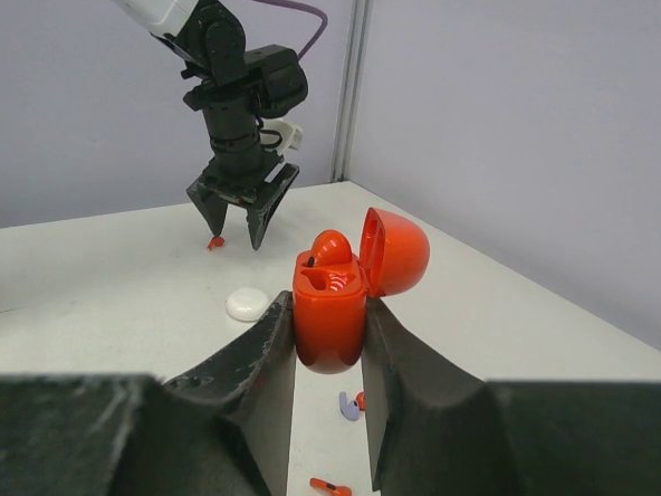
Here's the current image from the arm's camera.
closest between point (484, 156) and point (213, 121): point (213, 121)
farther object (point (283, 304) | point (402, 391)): point (283, 304)
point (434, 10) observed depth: 73.5 centimeters
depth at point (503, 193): 69.9 centimeters
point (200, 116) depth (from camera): 77.7 centimeters
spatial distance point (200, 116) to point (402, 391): 79.1 centimeters
